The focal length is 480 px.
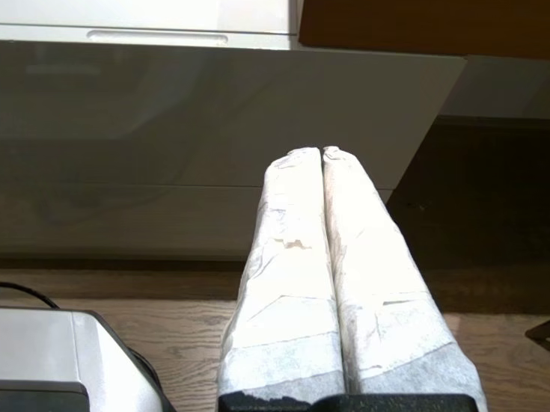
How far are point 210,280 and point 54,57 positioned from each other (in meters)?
0.581

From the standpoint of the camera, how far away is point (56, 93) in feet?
1.559

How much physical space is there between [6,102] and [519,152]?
103.6 centimetres

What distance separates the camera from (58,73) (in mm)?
449

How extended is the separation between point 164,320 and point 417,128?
1.949ft

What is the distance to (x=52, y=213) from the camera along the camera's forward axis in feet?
2.334

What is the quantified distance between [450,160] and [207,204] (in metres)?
0.631

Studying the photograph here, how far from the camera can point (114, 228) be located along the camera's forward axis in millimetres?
763

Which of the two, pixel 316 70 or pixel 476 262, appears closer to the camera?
pixel 316 70

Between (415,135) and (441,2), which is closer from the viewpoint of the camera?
(441,2)

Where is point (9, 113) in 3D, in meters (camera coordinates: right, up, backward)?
(-0.278, 0.097, -0.501)

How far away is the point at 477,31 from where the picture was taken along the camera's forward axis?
16.08 inches

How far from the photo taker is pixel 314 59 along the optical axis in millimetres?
438

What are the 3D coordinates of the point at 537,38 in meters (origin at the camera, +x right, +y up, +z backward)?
(0.230, 0.147, -0.415)

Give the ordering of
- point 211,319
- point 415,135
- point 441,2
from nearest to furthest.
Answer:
point 441,2
point 415,135
point 211,319

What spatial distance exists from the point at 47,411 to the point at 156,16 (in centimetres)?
48.1

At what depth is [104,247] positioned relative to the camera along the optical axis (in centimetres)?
83.2

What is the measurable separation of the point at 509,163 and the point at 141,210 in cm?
82.6

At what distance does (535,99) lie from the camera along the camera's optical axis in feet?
3.437

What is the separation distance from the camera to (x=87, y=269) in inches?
36.68

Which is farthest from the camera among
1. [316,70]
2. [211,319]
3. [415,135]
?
[211,319]

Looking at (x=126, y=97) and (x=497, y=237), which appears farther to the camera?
(x=497, y=237)

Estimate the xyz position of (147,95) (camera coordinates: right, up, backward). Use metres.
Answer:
(-0.127, 0.110, -0.479)
